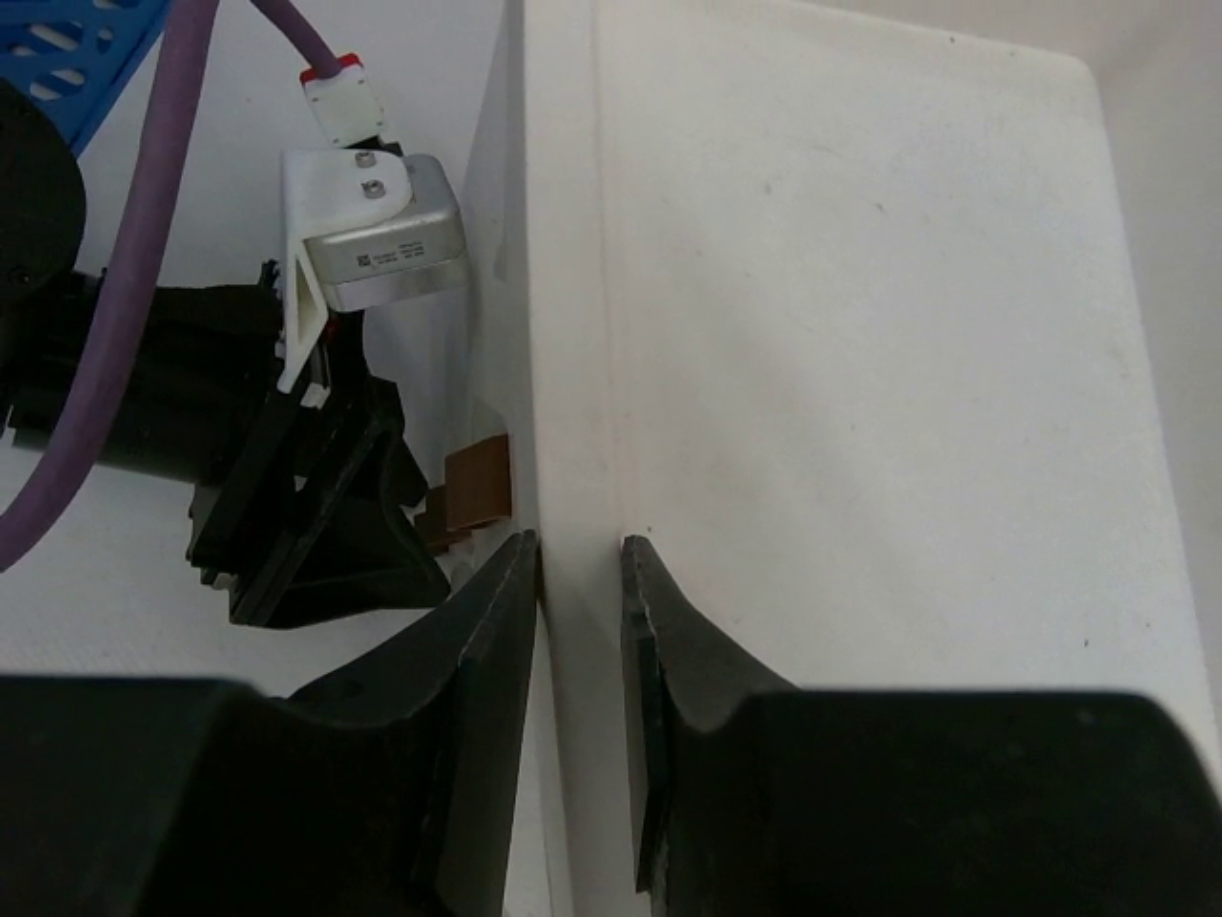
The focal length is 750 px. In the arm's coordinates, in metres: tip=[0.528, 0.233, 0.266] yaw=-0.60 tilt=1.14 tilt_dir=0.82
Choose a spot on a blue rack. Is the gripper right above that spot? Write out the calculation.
Blue rack: at (69, 52)
Where the gripper would land: (579, 553)
Gap right in the image: about -0.191 m
Gap up in the image: about 0.247 m
Image right, in the arm's axes = (cos(yaw), sin(yaw)) = (cos(-0.60), sin(-0.60)) = (0.825, -0.565)
Image up, in the arm's axes = (-sin(yaw), cos(yaw)) = (0.565, 0.825)
Move = gap right * image right + gap up * image up = -0.191 * (0.825, -0.565) + 0.247 * (0.565, 0.825) = (-0.018, 0.312) m
Target = tip + move = (0.528, 0.233) + (-0.018, 0.312) = (0.510, 0.545) m
Length of the move = sqrt((-0.018)^2 + 0.312^2) = 0.313 m
Lined up (within 0.02 m)? 0.313 >= 0.02, so no
